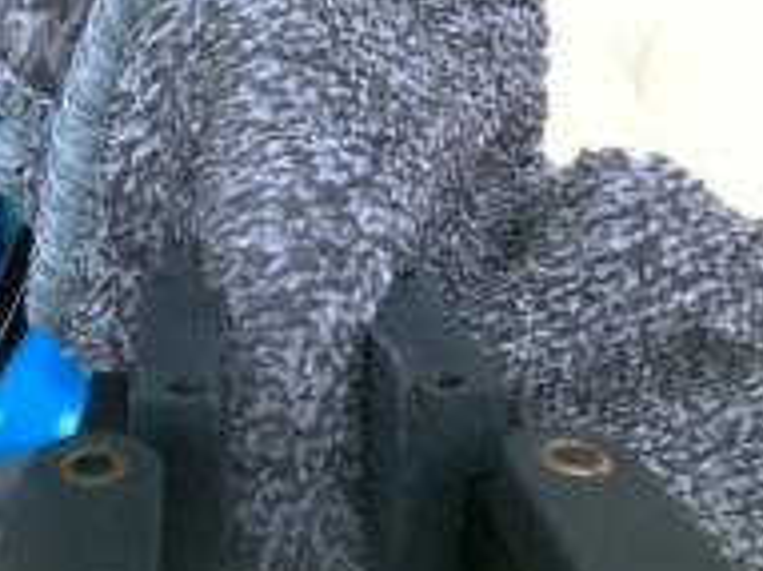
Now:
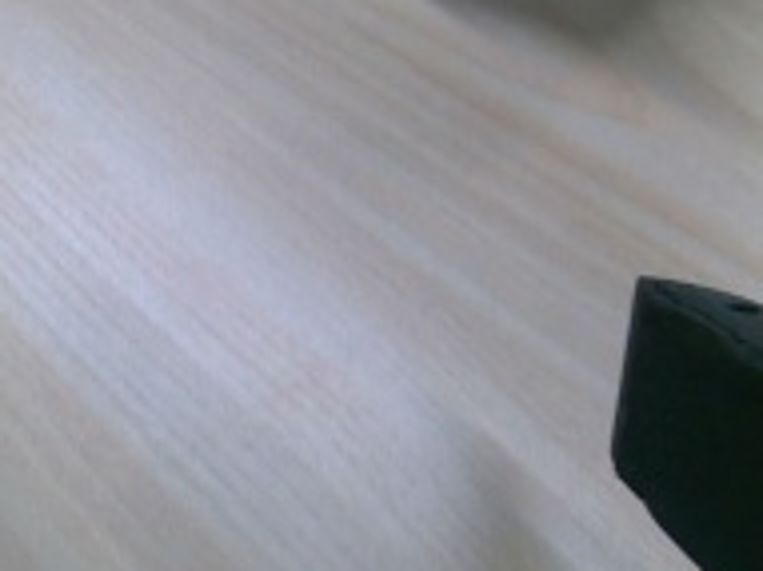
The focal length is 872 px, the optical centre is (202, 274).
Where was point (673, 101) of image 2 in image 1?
out of view
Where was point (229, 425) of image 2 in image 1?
out of view
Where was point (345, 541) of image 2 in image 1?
out of view
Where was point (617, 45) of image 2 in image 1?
out of view
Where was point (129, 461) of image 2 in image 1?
out of view
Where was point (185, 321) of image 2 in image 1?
out of view
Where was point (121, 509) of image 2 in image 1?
out of view
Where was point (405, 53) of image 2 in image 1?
out of view
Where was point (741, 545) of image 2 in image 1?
on the gripper
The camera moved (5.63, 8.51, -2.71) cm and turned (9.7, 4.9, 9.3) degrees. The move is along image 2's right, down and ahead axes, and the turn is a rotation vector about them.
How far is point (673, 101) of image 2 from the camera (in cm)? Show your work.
Same point in image 1: out of view, so can't triangulate
Estimated depth ≈ 15.3 cm
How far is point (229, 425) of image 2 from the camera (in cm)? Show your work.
Same point in image 1: out of view, so can't triangulate
Estimated depth ≈ 13.0 cm
